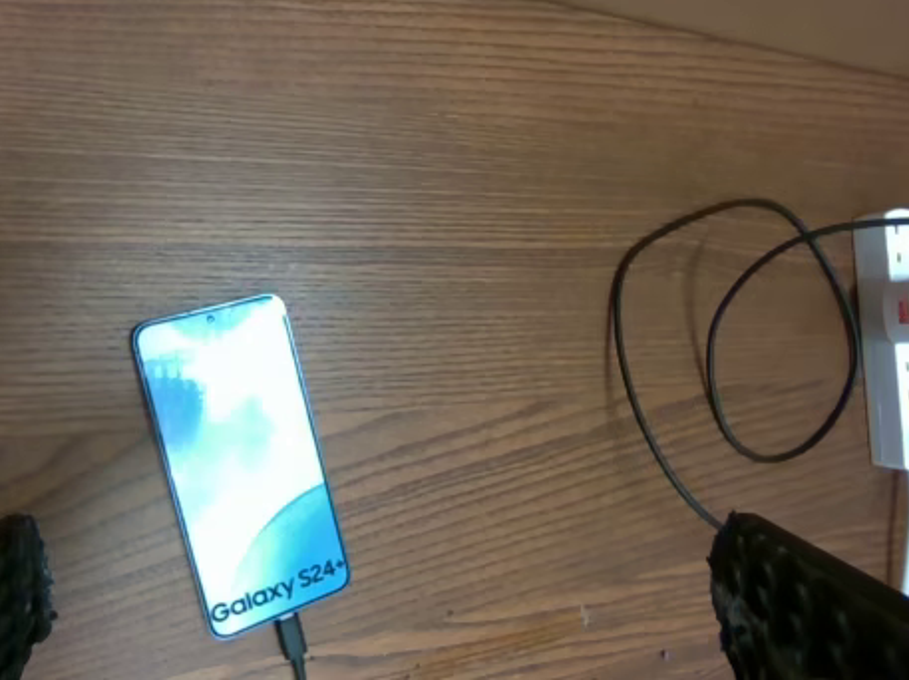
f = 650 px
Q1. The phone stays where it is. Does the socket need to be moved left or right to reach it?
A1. left

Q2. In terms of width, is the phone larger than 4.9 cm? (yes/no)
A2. Yes

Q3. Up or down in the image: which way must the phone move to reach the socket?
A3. up

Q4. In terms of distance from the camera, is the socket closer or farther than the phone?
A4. farther

